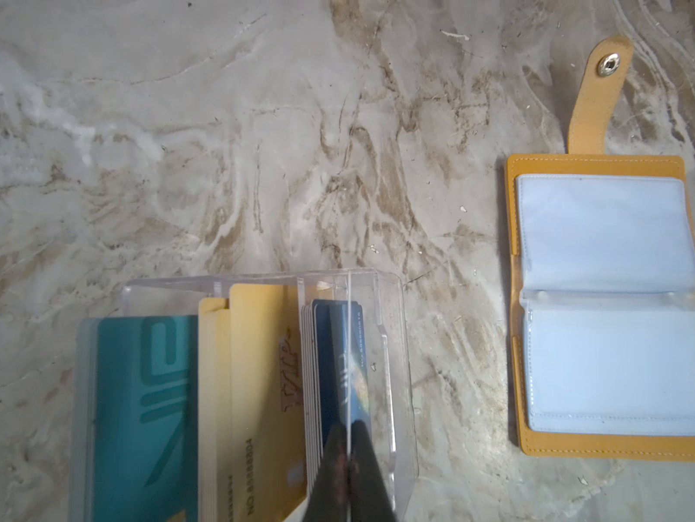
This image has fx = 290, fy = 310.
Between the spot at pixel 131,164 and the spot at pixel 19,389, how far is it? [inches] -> Approximately 5.5 inches.
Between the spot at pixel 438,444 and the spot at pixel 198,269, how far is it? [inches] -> Approximately 6.6 inches.
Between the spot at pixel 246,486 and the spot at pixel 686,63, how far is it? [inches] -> Approximately 13.0 inches.
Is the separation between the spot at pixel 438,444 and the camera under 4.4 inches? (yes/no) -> No.
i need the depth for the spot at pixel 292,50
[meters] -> Approximately 0.201 meters.
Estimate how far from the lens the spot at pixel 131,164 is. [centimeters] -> Approximately 19.0 centimeters.
